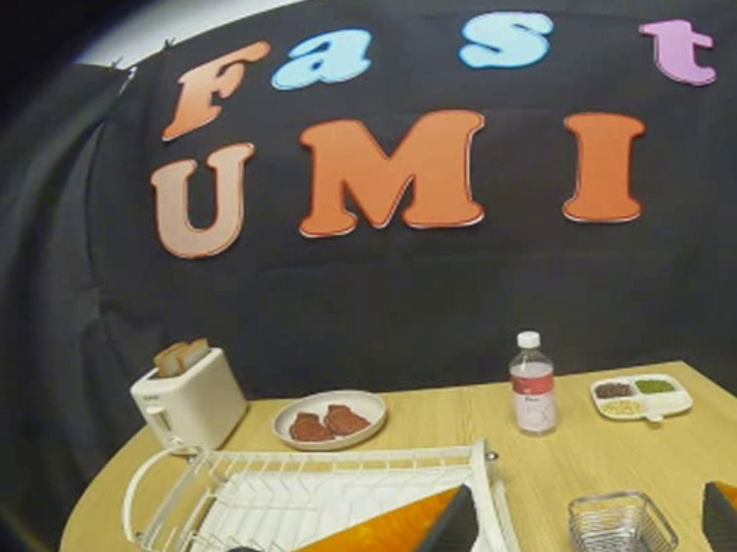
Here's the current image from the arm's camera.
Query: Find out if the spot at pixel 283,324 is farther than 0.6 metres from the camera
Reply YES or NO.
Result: YES.
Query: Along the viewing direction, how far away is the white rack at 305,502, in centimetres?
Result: 51.5
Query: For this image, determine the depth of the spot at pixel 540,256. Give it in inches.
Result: 31.3
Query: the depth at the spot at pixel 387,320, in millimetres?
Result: 878
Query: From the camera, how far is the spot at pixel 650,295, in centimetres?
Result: 75.9
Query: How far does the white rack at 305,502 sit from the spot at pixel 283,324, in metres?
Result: 0.466
